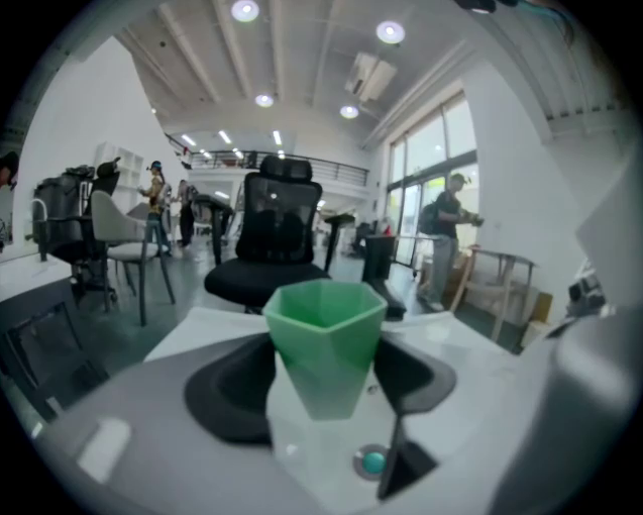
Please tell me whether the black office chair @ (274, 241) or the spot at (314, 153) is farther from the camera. the spot at (314, 153)
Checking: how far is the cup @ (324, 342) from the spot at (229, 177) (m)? about 6.14 m
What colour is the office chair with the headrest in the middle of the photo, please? The office chair is black.
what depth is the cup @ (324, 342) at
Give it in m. about 0.07 m
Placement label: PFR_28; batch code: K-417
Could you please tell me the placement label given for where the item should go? PFR_28
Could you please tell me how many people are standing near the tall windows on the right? There is one person standing near the tall windows on the right.
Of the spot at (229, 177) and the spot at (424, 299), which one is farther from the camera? the spot at (229, 177)
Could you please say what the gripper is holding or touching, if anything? A green hexagonal cup-like container.
